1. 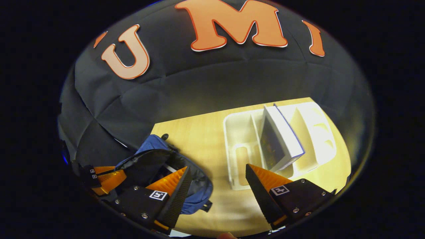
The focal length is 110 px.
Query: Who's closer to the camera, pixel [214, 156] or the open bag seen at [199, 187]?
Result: The open bag seen at [199, 187].
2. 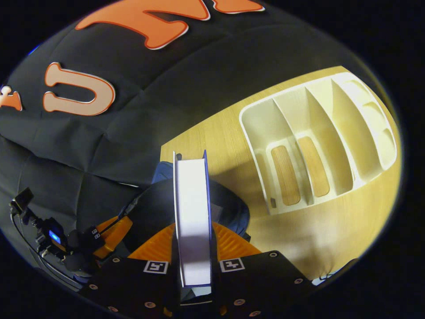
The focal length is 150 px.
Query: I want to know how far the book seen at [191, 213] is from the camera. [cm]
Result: ~12.6 cm.
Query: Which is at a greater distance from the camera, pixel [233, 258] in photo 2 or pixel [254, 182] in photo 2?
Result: Pixel [254, 182] in photo 2.
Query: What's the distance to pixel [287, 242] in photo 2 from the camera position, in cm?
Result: ~28.7 cm.
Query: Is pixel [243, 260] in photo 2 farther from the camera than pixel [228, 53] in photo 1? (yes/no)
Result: No.
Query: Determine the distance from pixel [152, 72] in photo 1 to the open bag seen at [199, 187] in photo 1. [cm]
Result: ~53.4 cm.
